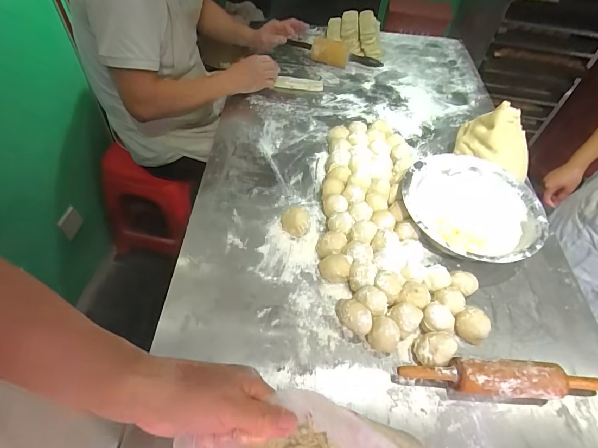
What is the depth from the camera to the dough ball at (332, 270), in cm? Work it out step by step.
Edge pixels: (318, 267), (350, 267)
Actual size across the line of sight ≈ 6.1 cm
Apparent size = 350 - 318 = 32 px
Focal length ≈ 360 px
Depth = focal length * actual size / apparent size = 360 * 6.1 / 32 = 68.6 cm
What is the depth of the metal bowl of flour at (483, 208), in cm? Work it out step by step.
Edge pixels: (401, 195), (548, 223)
Actual size across the line of sight ≈ 31.7 cm
Apparent size = sqrt((548 - 401)^2 + (223 - 195)^2) = 150 px
Depth = focal length * actual size / apparent size = 360 * 31.7 / 150 = 76.1 cm
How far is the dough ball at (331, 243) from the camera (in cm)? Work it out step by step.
Edge pixels: (315, 249), (347, 238)
Actual size across the line of sight ≈ 6.5 cm
Apparent size = sqrt((347 - 315)^2 + (249 - 238)^2) = 34 px
Depth = focal length * actual size / apparent size = 360 * 6.5 / 34 = 68.8 cm
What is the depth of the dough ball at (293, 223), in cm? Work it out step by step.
Edge pixels: (295, 205), (295, 237)
Actual size across the line of sight ≈ 6.7 cm
Apparent size = 237 - 205 = 32 px
Depth = focal length * actual size / apparent size = 360 * 6.7 / 32 = 75.4 cm
